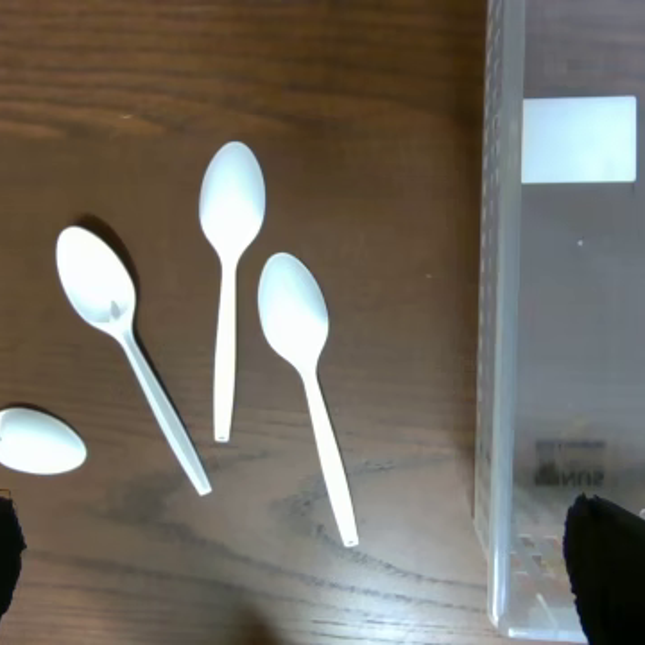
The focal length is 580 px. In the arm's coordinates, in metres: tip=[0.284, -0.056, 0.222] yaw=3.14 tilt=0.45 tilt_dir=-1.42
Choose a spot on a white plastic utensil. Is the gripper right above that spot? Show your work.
White plastic utensil: pixel (232, 205)
Spot straight below the gripper: (314, 379)
Offset right in the picture ≈ -0.046 m
Offset up in the picture ≈ 0.097 m
Picture right, in the arm's axes = (cos(yaw), sin(yaw)) = (cos(3.14), sin(3.14)) = (-1.000, 0.002)
Picture up, in the arm's axes = (-sin(yaw), cos(yaw)) = (-0.002, -1.000)
Move = offset right * picture right + offset up * picture up = -0.046 * (-1.000, 0.002) + 0.097 * (-0.002, -1.000) = (0.046, -0.097) m
New position = tip + move = (0.284, -0.056) + (0.046, -0.097) = (0.330, -0.153) m
Distance to move = sqrt(0.046^2 + (-0.097)^2) = 0.107 m
Lined up (within 0.02 m)? 0.107 >= 0.02, so no
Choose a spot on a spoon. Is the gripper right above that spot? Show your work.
Spoon: pixel (291, 301)
Spot straight below the gripper: (314, 379)
Offset right in the picture ≈ -0.014 m
Offset up in the picture ≈ 0.044 m
Picture right, in the arm's axes = (cos(yaw), sin(yaw)) = (cos(3.14), sin(3.14)) = (-1.000, 0.002)
Picture up, in the arm's axes = (-sin(yaw), cos(yaw)) = (-0.002, -1.000)
Move = offset right * picture right + offset up * picture up = -0.014 * (-1.000, 0.002) + 0.044 * (-0.002, -1.000) = (0.014, -0.044) m
New position = tip + move = (0.284, -0.056) + (0.014, -0.044) = (0.298, -0.100) m
Distance to move = sqrt(0.014^2 + (-0.044)^2) = 0.046 m
Lined up (within 0.02 m)? 0.046 >= 0.02, so no
